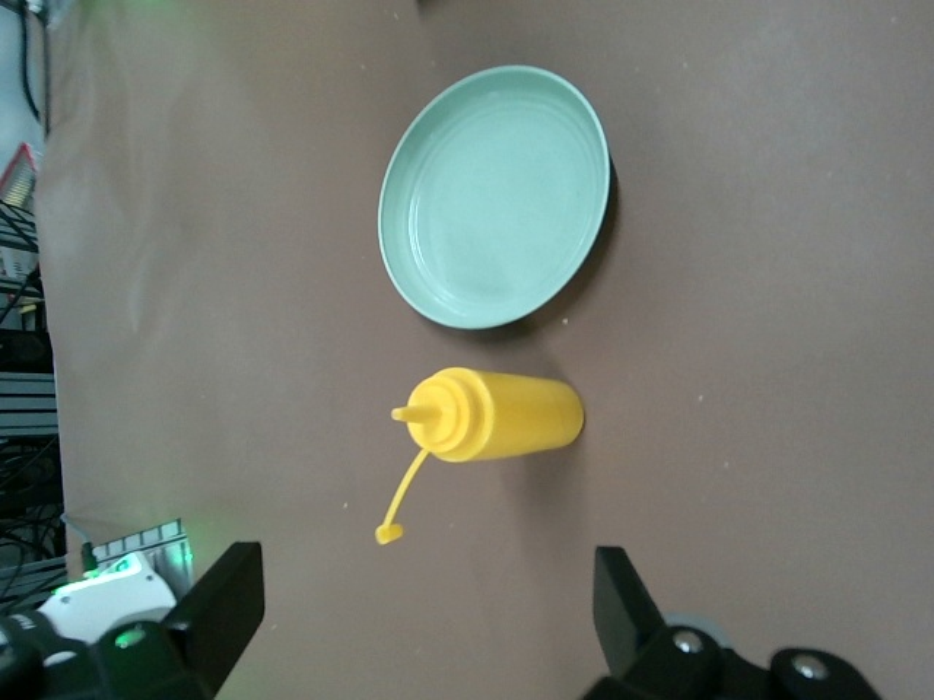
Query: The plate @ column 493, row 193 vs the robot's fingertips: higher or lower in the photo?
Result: Higher.
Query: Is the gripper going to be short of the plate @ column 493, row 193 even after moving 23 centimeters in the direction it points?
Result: Yes.
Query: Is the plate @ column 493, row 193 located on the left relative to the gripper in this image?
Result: No.
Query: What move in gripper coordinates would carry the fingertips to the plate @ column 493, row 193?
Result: Right 3.2 centimeters; up 15.1 centimeters; forward 29.6 centimeters.
